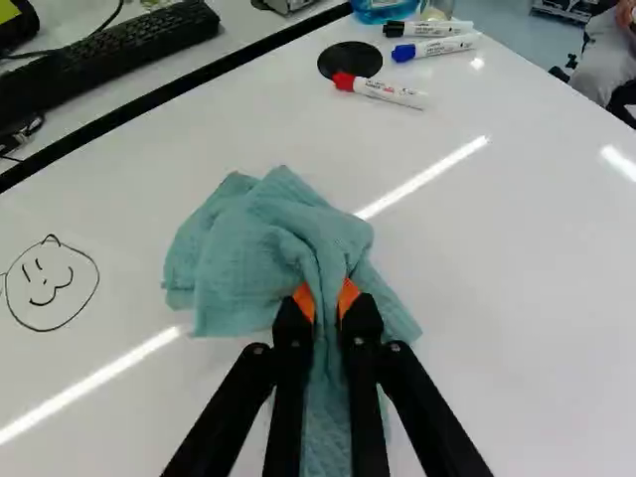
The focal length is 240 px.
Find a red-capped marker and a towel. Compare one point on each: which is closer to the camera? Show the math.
Red-capped marker: pixel (374, 88), depth: about 28.5 cm
Towel: pixel (265, 236), depth: about 18.4 cm
Compare the depths: 18.4 < 28.5
Closer to the camera: towel
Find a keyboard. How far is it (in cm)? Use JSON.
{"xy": [160, 39], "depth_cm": 33.2}
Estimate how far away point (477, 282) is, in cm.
20.5
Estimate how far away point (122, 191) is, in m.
0.268
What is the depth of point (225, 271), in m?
0.187
